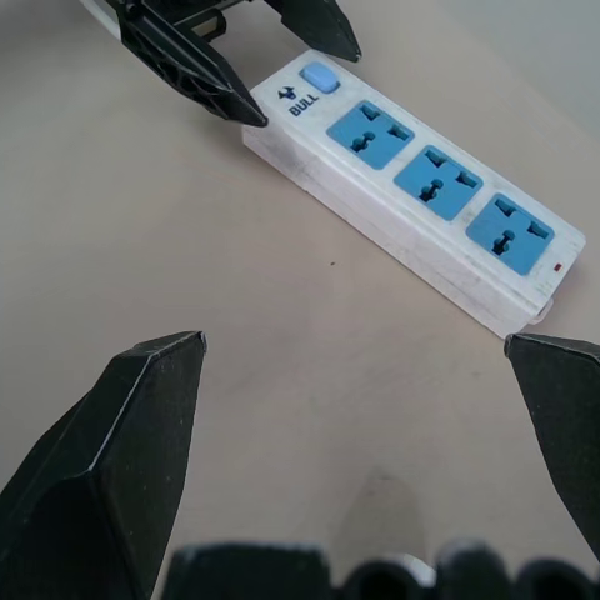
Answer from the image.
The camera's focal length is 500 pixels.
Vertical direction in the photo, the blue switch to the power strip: down.
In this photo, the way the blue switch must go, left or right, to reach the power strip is right.
